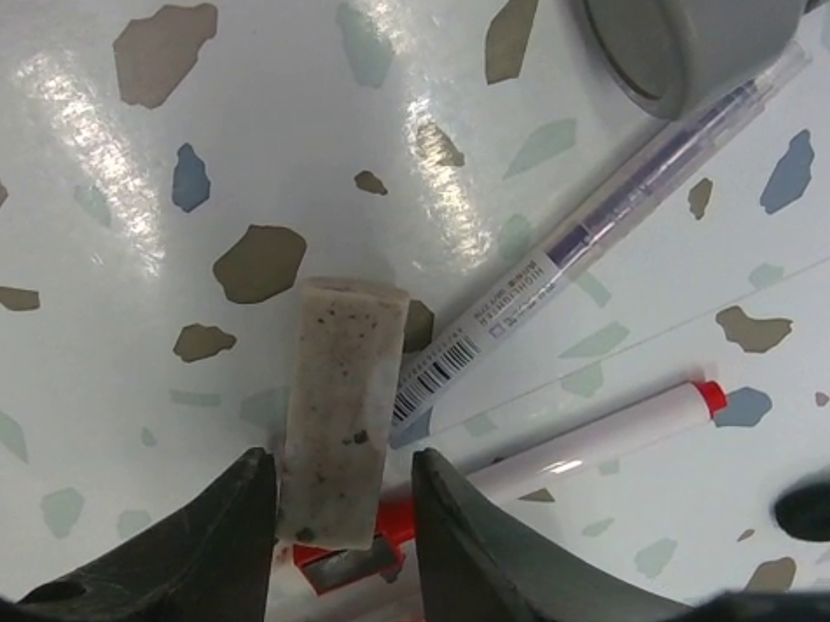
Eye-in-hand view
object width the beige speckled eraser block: 0.8 in
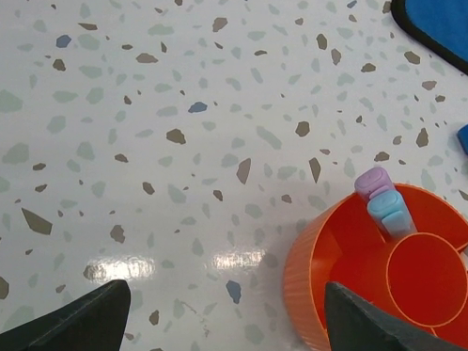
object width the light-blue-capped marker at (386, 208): 0.8 in
